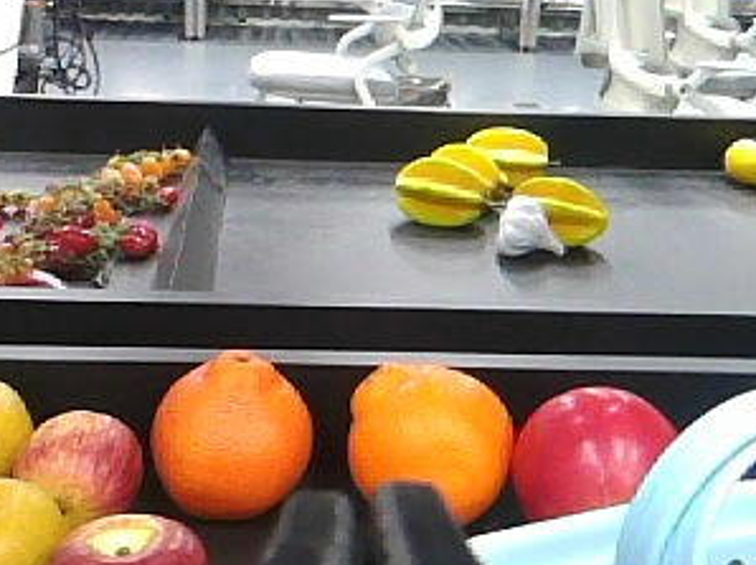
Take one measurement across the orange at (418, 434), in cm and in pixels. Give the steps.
Actual size ~ 8.9 cm
Edges: (352, 415), (508, 460)
Apparent size = sqrt((508 - 352)**2 + (460 - 415)**2) = 162 px
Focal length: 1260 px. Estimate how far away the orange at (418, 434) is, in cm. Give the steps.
Depth = focal length * actual size / apparent size = 1260 * 8.9 / 162 = 69.2 cm
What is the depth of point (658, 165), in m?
1.54
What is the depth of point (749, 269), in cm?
118.2
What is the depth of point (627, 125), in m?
1.53
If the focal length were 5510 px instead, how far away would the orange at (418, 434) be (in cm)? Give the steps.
Depth = focal length * actual size / apparent size = 5510 * 8.9 / 162 = 302.7 cm
